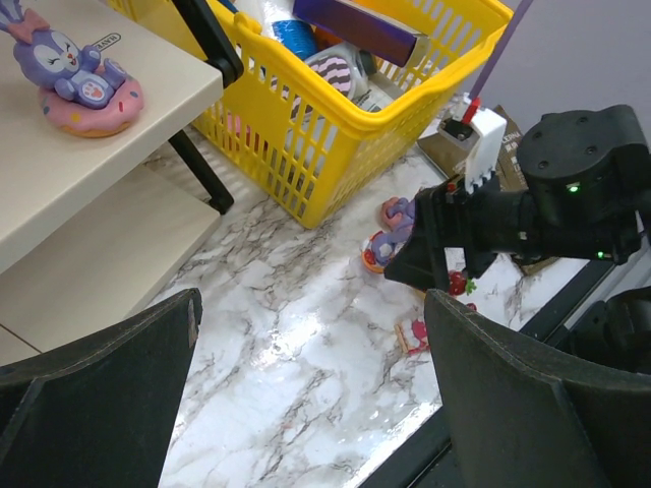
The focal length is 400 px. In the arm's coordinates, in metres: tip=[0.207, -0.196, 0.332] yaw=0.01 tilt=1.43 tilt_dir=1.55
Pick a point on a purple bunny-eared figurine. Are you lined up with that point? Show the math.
Purple bunny-eared figurine: pixel (53, 63)
Spot straight below the gripper: (249, 423)
Offset right in the image ≈ -0.151 m
Offset up in the image ≈ 0.154 m
Image right, in the arm's axes = (cos(yaw), sin(yaw)) = (cos(0.01), sin(0.01)) = (1.000, 0.010)
Image up, in the arm's axes = (-sin(yaw), cos(yaw)) = (-0.010, 1.000)
Move = offset right * image right + offset up * image up = -0.151 * (1.000, 0.010) + 0.154 * (-0.010, 1.000) = (-0.153, 0.152) m
New position = tip + move = (0.207, -0.196) + (-0.153, 0.152) = (0.054, -0.044) m
Distance to move = sqrt((-0.153)^2 + 0.152^2) = 0.216 m
Lined up (within 0.02 m)? 0.216 >= 0.02, so no
